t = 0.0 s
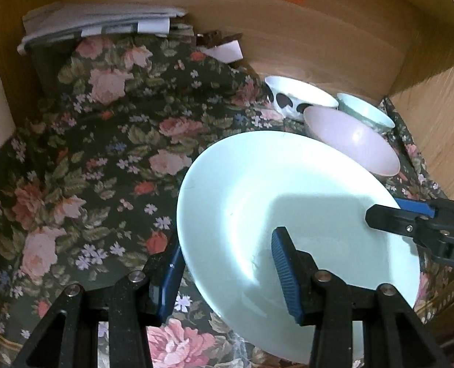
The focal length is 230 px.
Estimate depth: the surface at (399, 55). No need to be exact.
37 centimeters
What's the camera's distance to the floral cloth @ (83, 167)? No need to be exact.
22 centimeters
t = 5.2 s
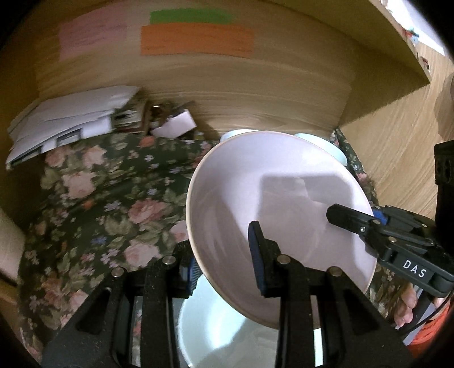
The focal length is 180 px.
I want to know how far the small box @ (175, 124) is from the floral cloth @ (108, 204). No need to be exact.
17 centimeters
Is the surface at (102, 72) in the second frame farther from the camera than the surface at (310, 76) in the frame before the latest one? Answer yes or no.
no
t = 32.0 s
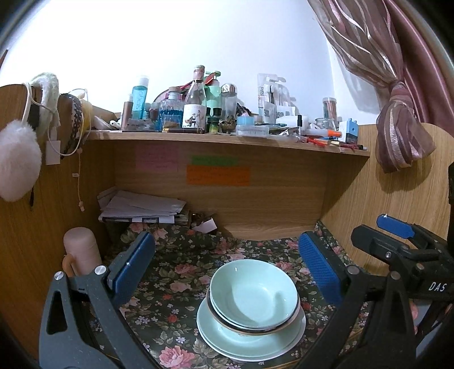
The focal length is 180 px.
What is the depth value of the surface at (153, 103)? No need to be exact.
46 centimeters
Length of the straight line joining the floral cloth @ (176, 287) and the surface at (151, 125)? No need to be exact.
39 centimeters
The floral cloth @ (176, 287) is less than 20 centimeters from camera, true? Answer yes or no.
no
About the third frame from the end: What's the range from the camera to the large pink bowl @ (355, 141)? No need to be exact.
32 centimeters
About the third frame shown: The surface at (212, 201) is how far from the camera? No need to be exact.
57 centimeters
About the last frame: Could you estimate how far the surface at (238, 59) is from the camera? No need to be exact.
50 centimeters
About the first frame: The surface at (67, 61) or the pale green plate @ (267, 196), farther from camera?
the surface at (67, 61)
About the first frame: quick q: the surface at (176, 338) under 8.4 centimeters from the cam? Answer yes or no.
no
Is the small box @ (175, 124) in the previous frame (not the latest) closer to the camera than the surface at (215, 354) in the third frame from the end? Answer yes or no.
no
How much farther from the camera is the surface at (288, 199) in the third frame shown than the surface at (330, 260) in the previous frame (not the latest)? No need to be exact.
48 centimeters
